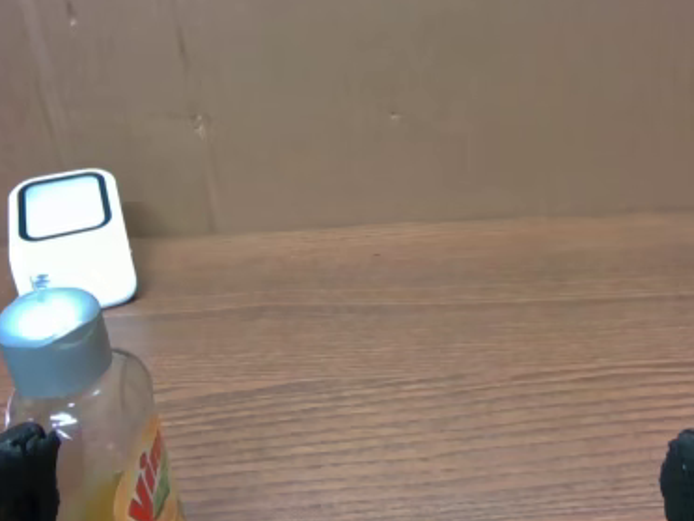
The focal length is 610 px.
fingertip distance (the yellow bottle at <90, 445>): 13 centimeters
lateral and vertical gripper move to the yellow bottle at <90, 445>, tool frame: left by 9 centimeters; down by 7 centimeters
